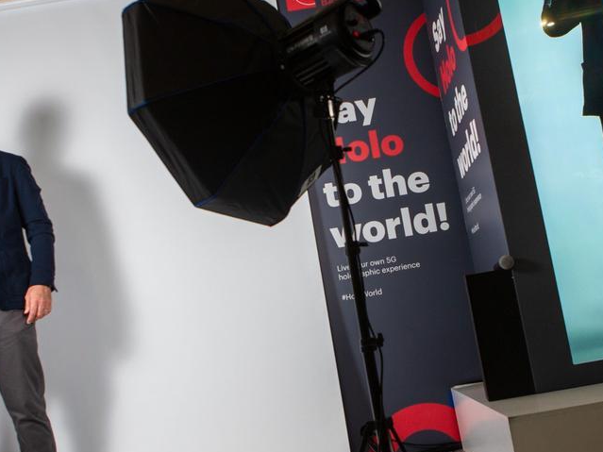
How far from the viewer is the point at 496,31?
246 centimetres

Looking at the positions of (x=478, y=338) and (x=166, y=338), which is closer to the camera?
(x=478, y=338)

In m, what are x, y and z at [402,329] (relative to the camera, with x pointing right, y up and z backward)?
(0.47, -0.48, -3.22)

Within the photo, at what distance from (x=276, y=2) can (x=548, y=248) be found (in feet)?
5.92

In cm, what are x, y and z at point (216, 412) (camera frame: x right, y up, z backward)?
(-37, -82, -308)

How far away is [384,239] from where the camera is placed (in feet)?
10.8

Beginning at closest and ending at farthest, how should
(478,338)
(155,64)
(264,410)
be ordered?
(155,64)
(478,338)
(264,410)

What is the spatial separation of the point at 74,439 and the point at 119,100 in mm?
1543

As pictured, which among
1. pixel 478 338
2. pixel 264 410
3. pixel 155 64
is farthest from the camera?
pixel 264 410

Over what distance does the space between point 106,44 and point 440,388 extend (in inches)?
89.0

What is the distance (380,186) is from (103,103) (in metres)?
1.38

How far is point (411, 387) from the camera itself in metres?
3.18

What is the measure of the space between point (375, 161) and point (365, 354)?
174cm

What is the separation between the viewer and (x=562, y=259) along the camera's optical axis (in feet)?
7.83

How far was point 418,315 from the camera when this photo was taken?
323 centimetres

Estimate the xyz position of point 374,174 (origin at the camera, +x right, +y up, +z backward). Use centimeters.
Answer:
(35, 25, -331)

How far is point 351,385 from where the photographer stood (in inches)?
125

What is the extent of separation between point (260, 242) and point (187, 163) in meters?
1.48

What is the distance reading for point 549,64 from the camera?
245cm

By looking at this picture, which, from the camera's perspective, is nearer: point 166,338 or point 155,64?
point 155,64

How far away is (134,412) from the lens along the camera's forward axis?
3084mm

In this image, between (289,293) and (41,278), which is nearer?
(41,278)

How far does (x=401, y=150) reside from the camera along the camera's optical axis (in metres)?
3.33
